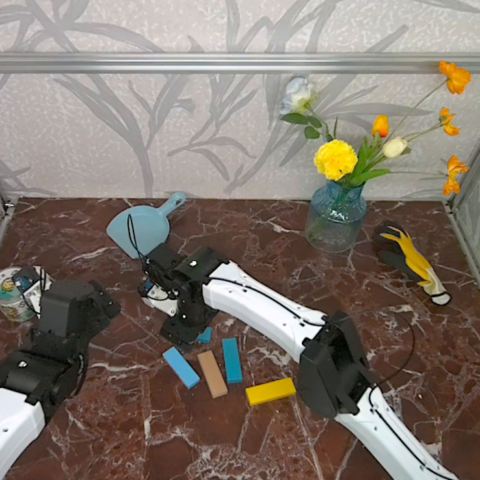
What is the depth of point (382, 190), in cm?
126.0
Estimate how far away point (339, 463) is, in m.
0.84
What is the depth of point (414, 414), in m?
0.89
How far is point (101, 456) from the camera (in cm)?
84.0
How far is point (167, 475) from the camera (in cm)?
82.2
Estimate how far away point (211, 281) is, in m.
0.70
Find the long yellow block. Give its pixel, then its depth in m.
(257, 393), 0.911 m
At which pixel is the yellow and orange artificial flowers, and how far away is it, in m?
(348, 151), 0.887 m
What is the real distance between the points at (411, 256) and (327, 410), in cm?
55.8
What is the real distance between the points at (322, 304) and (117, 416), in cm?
48.5
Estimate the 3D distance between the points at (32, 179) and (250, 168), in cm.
55.3
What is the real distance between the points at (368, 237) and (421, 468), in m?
0.61
